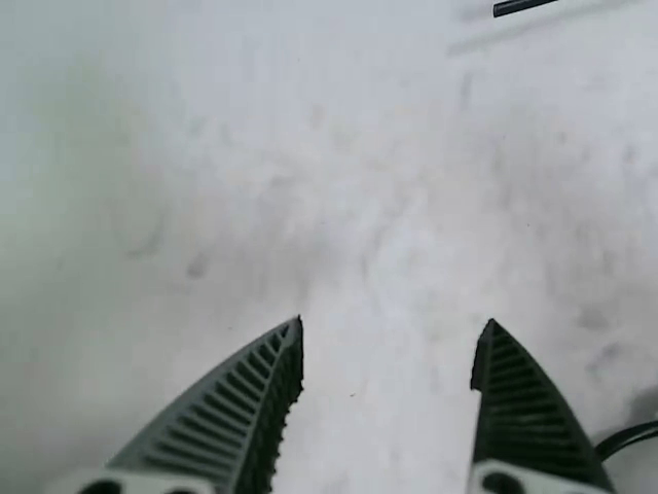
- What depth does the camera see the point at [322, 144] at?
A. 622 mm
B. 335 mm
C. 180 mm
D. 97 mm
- C
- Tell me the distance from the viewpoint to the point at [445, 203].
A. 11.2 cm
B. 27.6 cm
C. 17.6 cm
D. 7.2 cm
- C
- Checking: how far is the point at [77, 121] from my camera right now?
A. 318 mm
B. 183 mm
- B
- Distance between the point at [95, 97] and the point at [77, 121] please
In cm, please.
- 1.2 cm
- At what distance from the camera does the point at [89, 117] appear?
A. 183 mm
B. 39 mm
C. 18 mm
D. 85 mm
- A
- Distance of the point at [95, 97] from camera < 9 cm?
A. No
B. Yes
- A
